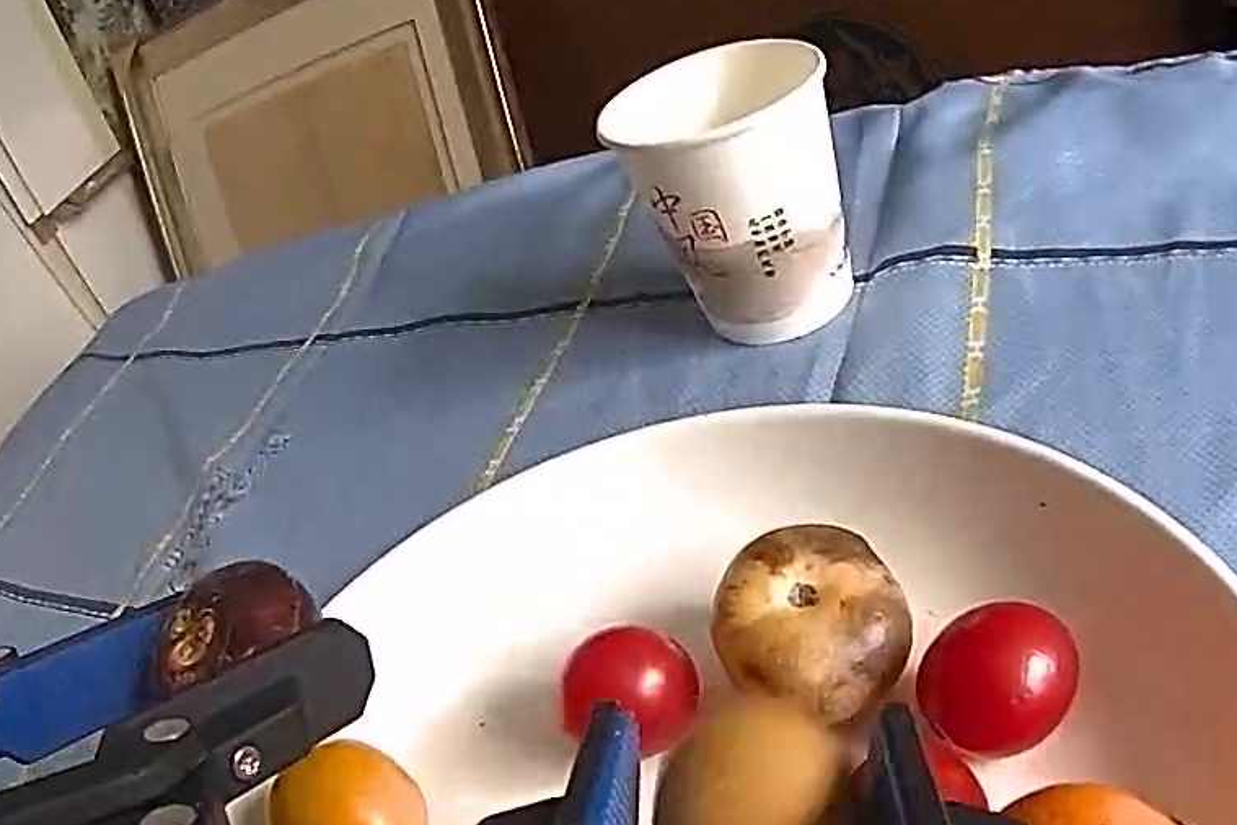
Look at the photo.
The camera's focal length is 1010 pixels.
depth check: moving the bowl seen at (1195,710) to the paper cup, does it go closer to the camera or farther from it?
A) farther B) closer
A
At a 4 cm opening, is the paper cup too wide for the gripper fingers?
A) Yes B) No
A
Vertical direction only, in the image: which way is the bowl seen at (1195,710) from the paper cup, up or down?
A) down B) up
A
